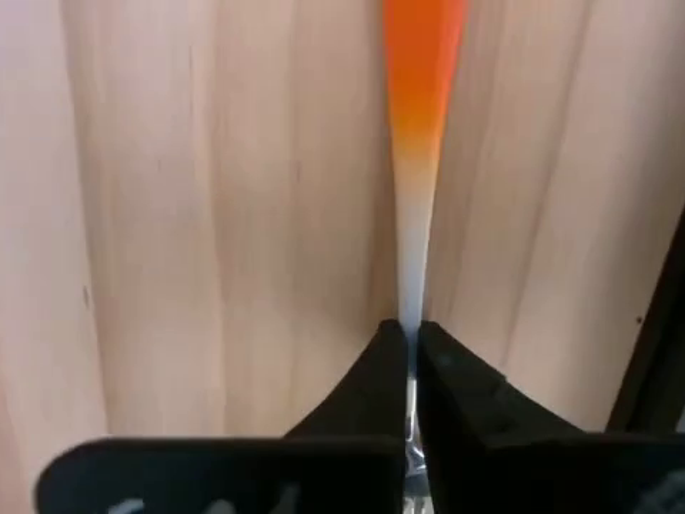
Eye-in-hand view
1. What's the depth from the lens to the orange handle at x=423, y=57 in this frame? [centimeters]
About 8.8 cm.
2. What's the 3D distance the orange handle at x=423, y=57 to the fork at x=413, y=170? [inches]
About 0.9 in.
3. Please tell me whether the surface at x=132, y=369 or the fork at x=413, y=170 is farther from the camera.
The surface at x=132, y=369.
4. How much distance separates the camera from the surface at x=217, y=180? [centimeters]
About 10.2 cm.
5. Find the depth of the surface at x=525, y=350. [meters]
About 0.121 m.
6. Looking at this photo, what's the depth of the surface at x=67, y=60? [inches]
About 3.7 in.
